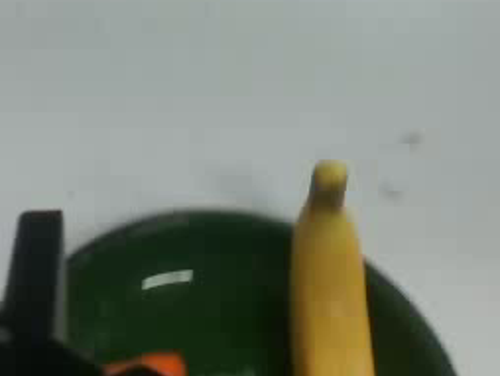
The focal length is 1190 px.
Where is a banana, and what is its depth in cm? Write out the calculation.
Position in the image: (333, 367)
Endpoints: (292, 303), (365, 295)
Apparent size = sqrt((365 - 292)^2 + (303 - 295)^2) = 73 px
Real size: about 3.4 cm
Depth = focal length * real size / apparent size = 1190 * 3.4 / 73 = 55.4 cm
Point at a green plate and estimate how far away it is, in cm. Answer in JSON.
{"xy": [189, 284], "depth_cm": 60.9}
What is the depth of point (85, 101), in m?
0.696
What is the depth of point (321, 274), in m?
0.553
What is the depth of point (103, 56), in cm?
71.9
